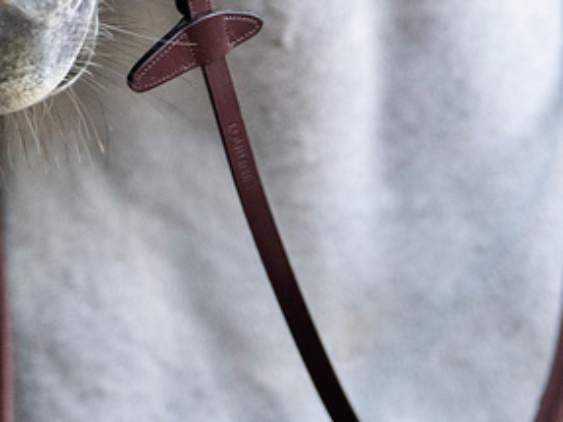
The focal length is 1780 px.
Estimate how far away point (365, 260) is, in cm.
95.8
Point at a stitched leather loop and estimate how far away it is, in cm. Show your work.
Location: (193, 48)
Edges: (128, 81), (255, 16)
Size in the image = √((255 - 128)² + (81 - 16)²) = 143 px
Real size ≈ 6.7 cm
Distance from the camera = focal length × real size / size in the image = 1780 × 6.7 / 143 = 83.4 cm
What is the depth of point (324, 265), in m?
0.950
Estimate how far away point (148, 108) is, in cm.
93.8
